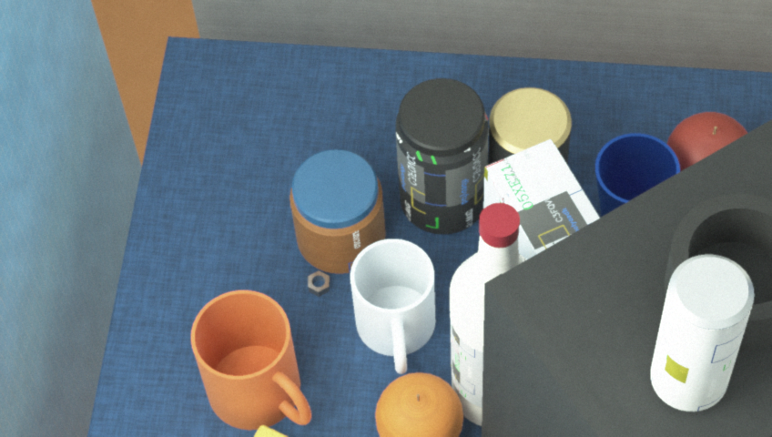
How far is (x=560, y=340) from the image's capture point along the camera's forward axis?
1.222 meters

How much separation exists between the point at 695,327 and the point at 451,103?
1.631 ft

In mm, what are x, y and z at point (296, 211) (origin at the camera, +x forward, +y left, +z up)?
(1563, 81, 6)

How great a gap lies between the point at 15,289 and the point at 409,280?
13.96 inches

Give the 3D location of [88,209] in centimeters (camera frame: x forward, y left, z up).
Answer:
(179.1, 30.6, 0.9)

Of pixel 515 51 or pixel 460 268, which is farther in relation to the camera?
pixel 515 51

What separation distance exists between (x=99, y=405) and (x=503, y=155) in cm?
42.8

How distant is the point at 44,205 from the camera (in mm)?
1628

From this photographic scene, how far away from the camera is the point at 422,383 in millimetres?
1485

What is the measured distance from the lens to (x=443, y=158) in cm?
152.0

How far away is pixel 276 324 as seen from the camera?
4.991ft

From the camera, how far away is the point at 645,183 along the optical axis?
162.8cm

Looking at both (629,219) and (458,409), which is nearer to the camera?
(629,219)

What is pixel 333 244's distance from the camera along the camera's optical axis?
1565mm

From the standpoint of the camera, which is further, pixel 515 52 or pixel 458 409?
pixel 515 52

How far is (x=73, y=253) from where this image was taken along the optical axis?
174.3 cm

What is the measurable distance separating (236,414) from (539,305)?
0.385 meters
